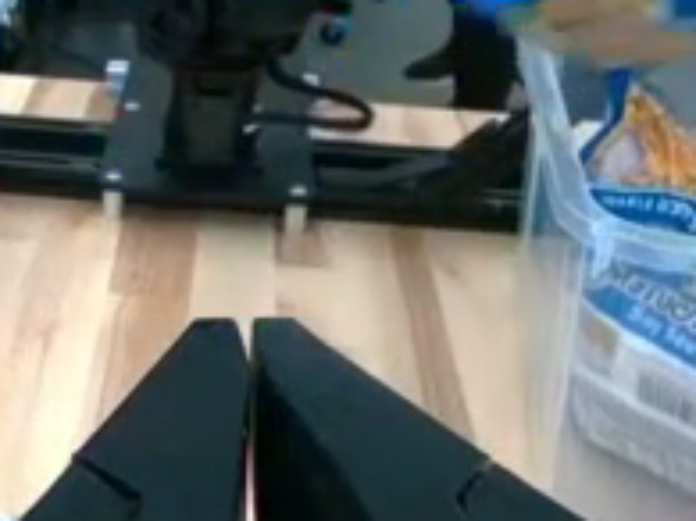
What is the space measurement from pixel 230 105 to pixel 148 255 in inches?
3.94

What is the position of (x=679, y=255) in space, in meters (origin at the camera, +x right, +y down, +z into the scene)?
(0.106, -0.003, 0.404)

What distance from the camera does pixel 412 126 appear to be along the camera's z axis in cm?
82.0

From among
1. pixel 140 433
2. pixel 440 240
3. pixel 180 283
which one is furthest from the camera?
pixel 440 240

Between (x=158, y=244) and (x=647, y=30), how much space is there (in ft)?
0.961

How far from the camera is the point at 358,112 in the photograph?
798 mm

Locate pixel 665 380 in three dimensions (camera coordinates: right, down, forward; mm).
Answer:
(113, 42, 453)

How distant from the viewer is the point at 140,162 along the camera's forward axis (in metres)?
0.677

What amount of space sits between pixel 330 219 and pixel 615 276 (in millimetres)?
287

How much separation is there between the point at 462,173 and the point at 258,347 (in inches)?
24.14

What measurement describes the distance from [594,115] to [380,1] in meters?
3.065

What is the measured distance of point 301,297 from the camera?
614 millimetres

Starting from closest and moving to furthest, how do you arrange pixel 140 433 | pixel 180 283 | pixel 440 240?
pixel 140 433 → pixel 180 283 → pixel 440 240

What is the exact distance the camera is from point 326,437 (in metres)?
0.082

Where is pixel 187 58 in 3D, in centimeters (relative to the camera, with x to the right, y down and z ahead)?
(-9.0, -11.3, 63.9)

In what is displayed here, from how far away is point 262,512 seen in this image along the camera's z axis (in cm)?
9.5

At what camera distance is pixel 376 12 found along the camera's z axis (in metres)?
3.542

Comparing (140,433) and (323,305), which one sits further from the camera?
(323,305)

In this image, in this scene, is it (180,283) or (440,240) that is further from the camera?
(440,240)

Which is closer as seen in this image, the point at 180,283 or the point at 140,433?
the point at 140,433

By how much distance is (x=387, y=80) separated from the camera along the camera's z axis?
3092mm

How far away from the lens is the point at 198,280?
61.8 cm

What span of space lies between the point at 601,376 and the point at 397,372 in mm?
132
